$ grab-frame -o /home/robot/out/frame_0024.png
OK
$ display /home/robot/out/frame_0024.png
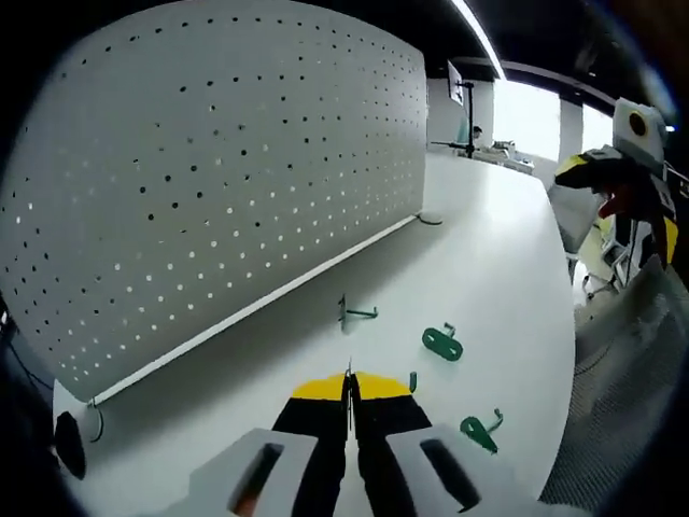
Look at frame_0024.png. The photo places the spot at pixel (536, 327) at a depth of 8.1 in.
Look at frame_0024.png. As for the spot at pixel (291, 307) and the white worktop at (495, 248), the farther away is the white worktop at (495, 248).
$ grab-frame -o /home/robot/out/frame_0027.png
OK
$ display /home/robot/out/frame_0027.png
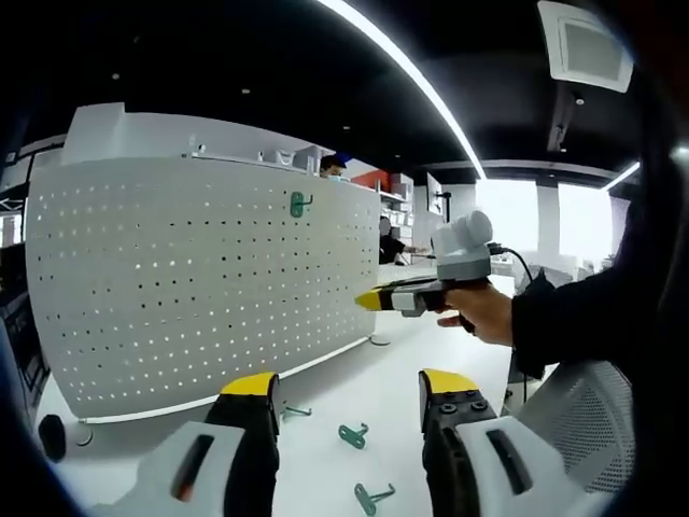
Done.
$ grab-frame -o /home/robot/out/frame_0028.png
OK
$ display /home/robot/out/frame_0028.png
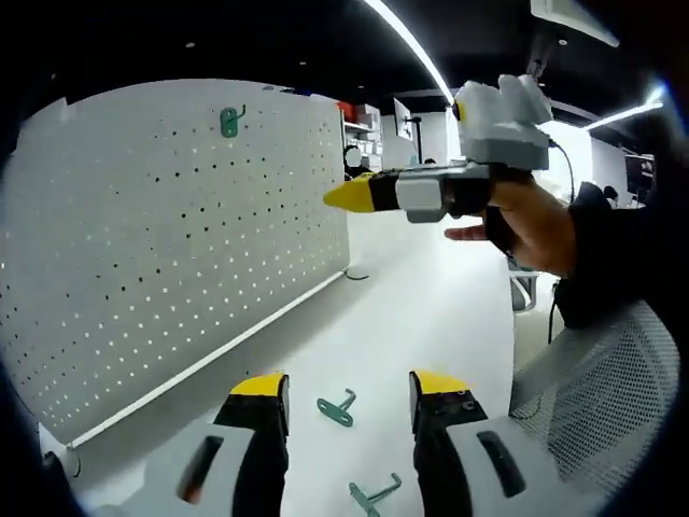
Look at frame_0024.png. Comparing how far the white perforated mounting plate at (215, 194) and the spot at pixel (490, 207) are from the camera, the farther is the spot at pixel (490, 207).
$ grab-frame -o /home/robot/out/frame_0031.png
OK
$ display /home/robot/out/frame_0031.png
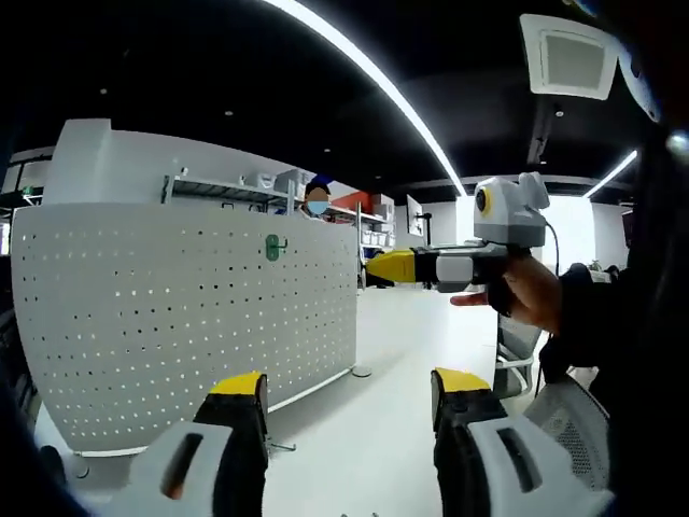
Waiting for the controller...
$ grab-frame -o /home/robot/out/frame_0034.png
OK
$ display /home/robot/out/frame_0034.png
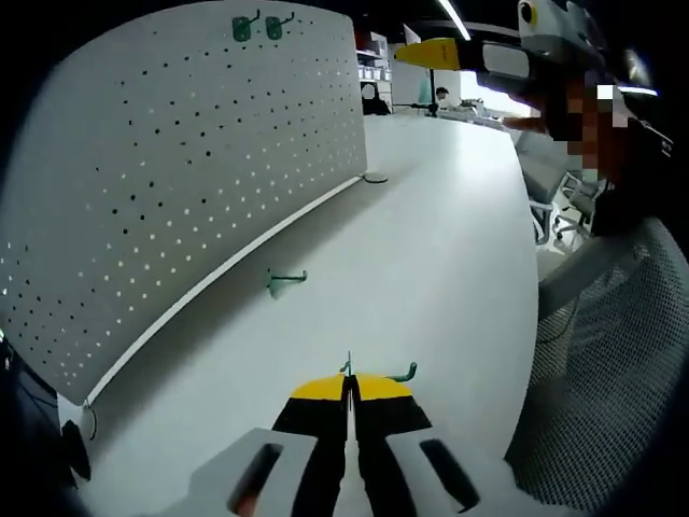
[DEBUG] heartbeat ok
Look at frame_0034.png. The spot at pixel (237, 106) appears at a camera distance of 7.9 in.
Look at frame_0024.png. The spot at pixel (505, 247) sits 14.4 in from the camera.
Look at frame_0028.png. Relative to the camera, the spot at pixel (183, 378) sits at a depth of 9.0 in.
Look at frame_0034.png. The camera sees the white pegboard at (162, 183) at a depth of 6.8 in.
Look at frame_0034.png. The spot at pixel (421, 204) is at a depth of 14.3 in.
